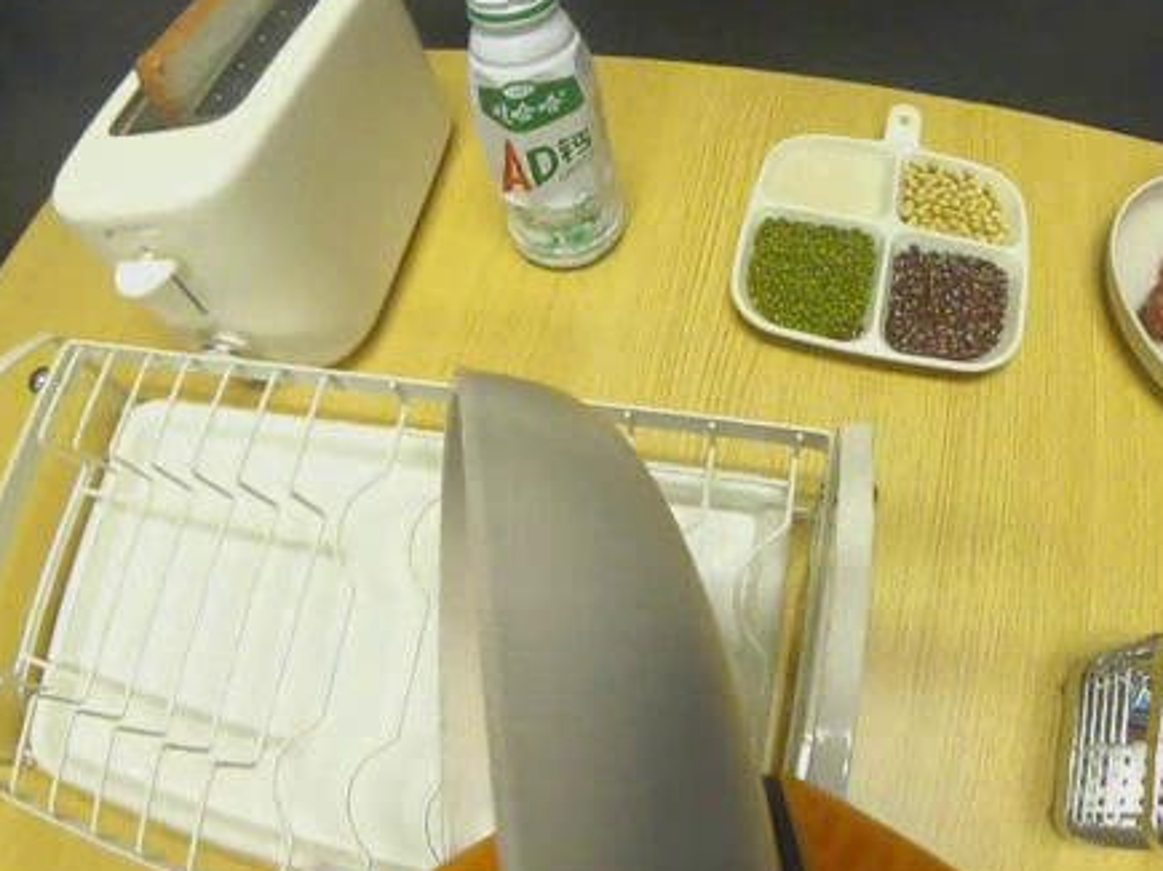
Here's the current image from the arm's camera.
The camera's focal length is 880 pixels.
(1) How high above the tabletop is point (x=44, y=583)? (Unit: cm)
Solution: 2.0 centimetres
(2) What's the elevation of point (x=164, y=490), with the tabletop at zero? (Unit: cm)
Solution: 1.6 centimetres
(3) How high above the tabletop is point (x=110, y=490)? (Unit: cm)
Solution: 1.9 centimetres
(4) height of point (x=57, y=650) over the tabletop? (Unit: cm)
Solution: 1.5 centimetres
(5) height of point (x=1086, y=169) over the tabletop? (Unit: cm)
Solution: 0.0 centimetres
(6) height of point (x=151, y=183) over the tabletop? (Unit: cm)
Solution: 16.4 centimetres
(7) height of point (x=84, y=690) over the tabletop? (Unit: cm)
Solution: 1.6 centimetres
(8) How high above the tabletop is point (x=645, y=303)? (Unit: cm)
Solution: 0.0 centimetres
